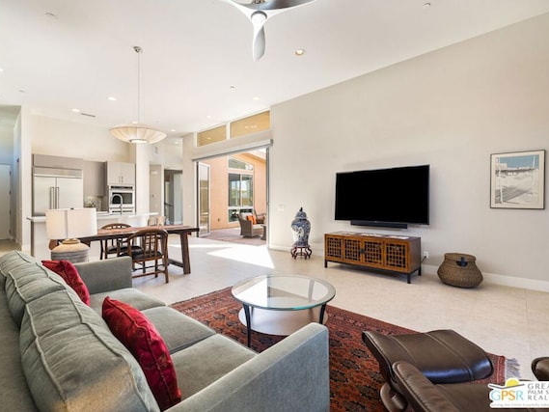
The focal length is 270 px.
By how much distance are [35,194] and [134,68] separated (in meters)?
4.35

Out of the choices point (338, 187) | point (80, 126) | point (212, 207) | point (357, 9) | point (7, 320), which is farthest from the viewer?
point (212, 207)

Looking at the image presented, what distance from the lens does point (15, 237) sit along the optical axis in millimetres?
7811

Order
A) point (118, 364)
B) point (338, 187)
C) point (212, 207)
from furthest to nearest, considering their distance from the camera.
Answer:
point (212, 207) > point (338, 187) > point (118, 364)

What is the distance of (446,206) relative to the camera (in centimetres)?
413

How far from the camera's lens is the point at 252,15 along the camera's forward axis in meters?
2.56

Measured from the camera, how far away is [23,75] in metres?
4.67

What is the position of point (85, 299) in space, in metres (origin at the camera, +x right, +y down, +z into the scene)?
(-1.11, 0.55, 1.58)

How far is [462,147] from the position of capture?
3.99 m

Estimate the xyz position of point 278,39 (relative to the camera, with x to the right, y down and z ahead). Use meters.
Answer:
(0.05, -2.27, 3.74)

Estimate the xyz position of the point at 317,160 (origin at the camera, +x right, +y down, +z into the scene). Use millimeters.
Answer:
(876, -922, 5608)

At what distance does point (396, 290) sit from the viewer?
11.7 ft

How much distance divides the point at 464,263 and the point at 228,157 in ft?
32.7

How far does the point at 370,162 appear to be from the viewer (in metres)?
4.88

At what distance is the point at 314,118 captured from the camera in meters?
5.65

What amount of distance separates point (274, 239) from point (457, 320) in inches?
163

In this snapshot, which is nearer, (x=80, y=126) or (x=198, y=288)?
(x=198, y=288)

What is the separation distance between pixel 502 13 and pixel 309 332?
4.43m

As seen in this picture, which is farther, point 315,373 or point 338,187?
point 338,187

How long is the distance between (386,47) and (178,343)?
4.52m

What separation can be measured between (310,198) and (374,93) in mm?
2263

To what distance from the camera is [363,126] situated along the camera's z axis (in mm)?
4961

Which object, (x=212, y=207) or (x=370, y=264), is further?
(x=212, y=207)
